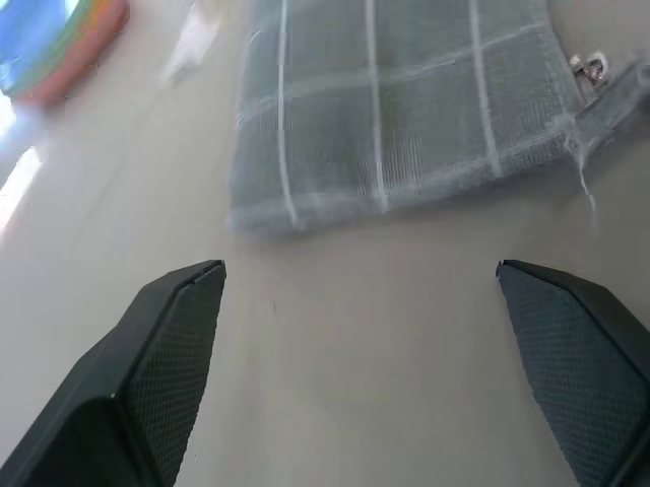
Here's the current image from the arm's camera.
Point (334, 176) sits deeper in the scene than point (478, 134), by 0.025 m.
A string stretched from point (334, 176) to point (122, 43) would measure 0.347 m.
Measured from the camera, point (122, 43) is 0.371 m away.
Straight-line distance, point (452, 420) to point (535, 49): 0.102 m.
